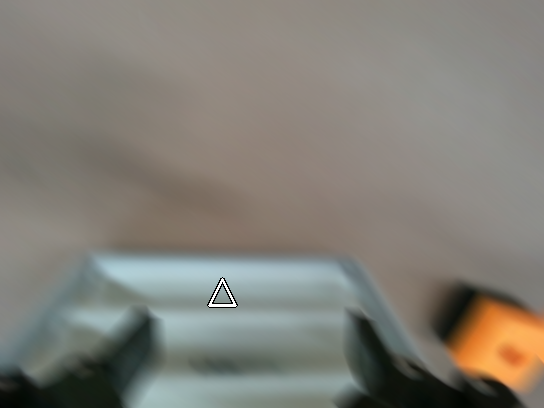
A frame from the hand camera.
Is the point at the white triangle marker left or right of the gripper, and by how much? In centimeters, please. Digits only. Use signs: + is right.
-4.4
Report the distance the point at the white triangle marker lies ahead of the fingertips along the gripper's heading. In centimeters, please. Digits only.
17.2
